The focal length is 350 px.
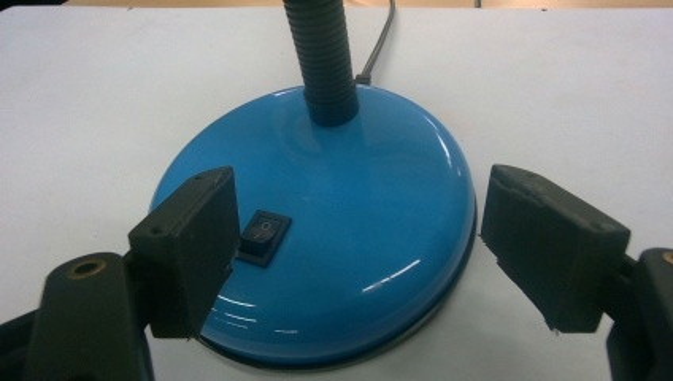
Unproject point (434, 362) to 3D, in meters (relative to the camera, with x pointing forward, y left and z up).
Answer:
(0.115, -0.033, -0.057)

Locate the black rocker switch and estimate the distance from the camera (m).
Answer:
[264,234], 0.125 m

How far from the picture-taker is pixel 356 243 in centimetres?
12.1

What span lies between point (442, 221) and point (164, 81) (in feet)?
0.783

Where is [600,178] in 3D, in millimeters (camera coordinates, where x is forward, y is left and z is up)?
(153, -119, 6)

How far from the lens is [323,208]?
132 mm

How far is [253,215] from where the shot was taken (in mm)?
134

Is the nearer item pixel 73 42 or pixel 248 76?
pixel 248 76

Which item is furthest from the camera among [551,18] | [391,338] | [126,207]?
[551,18]

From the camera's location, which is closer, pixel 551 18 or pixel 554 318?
pixel 554 318

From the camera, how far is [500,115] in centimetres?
18.8

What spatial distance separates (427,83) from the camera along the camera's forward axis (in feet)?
0.704

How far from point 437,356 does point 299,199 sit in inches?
2.94

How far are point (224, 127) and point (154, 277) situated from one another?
0.117 meters

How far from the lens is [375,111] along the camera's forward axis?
0.163 m

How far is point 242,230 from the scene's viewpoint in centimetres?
13.0

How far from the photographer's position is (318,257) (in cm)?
11.9

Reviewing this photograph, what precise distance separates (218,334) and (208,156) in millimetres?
81
